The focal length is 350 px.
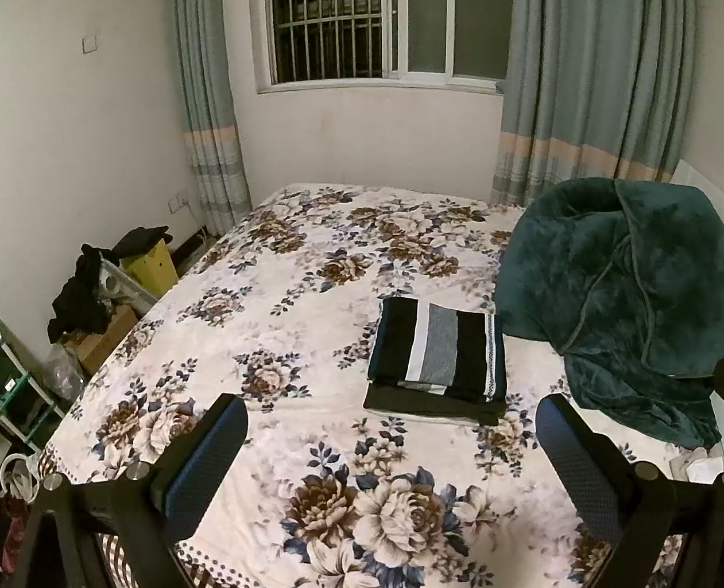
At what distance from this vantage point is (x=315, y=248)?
4.203ft

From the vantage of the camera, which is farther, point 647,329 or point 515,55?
point 515,55

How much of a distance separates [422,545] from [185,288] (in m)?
1.100

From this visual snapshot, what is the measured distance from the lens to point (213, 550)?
0.498 metres

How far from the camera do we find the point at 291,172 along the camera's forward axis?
201.0 cm

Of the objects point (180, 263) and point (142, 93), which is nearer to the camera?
point (142, 93)

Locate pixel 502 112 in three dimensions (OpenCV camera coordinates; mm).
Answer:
(610, -816, 1333)

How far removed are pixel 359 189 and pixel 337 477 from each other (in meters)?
1.292

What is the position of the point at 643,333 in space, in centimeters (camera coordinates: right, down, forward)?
(76.4, 10.6, 73.7)

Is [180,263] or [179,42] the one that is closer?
[179,42]

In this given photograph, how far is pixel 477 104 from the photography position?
1.397 m

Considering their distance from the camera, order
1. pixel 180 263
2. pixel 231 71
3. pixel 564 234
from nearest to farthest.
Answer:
1. pixel 564 234
2. pixel 231 71
3. pixel 180 263

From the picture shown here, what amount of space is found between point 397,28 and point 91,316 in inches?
80.76

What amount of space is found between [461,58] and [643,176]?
103.7cm

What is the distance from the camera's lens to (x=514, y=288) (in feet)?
3.017

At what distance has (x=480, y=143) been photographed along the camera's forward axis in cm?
150.8

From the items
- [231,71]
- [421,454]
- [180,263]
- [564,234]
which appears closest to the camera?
[421,454]

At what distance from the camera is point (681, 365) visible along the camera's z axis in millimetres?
616

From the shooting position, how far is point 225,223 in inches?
88.28

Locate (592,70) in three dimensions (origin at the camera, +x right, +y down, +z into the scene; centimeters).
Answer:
(94.7, -95.8, 103.2)

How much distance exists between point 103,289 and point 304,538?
4.920ft

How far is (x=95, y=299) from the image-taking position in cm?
136.9

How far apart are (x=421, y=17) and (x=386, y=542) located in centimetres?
198.4
